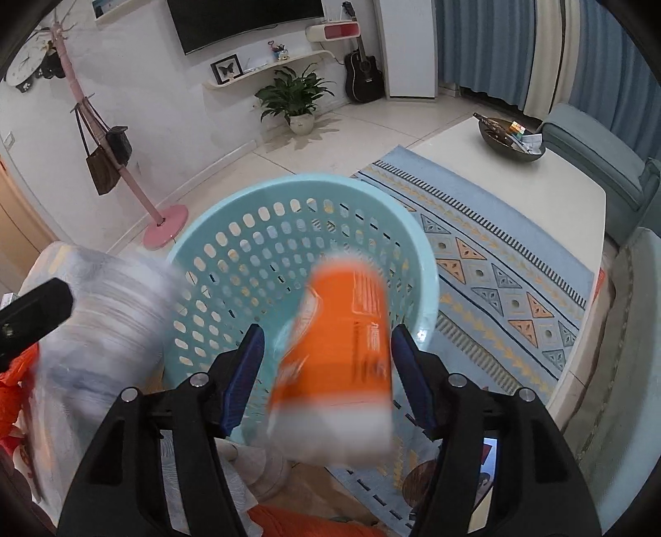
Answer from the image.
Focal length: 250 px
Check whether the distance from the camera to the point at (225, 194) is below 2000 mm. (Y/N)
Y

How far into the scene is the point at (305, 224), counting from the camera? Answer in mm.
315

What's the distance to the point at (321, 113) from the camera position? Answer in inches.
73.7

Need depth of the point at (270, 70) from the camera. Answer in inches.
53.3

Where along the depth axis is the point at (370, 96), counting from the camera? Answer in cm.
190.6

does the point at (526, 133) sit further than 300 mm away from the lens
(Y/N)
Y

